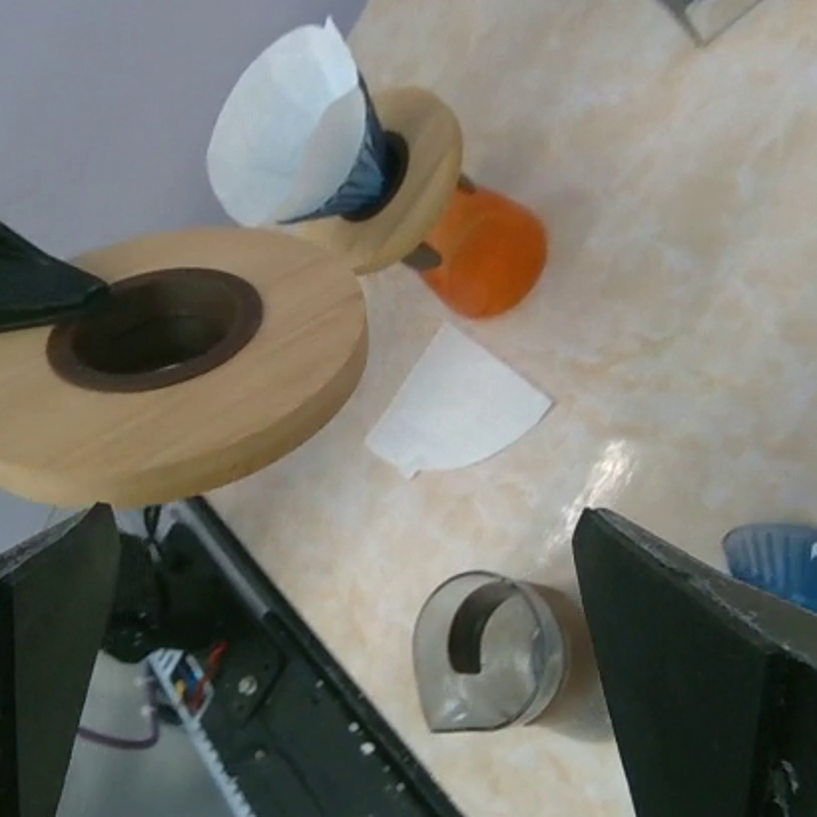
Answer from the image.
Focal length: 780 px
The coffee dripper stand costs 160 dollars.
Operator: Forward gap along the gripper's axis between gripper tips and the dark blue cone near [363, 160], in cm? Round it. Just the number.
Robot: 29
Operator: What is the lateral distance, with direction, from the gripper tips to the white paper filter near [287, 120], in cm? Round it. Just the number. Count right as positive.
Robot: -4
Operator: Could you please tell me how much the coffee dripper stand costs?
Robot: 160 dollars
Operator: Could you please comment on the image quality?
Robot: Slightly soft and a bit grainy
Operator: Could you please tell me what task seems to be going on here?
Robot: Setting up pour-over coffee
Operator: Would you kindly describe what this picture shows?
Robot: A view past dark gripper fingers shows a marbled tabletop with round wooden stands, a white paper filter in a dark blue cone, another filter lying flat, an orange cup, a clear greyish cup and part of a blue ribbed item.
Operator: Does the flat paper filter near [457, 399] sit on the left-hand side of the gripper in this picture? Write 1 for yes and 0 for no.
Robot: 0
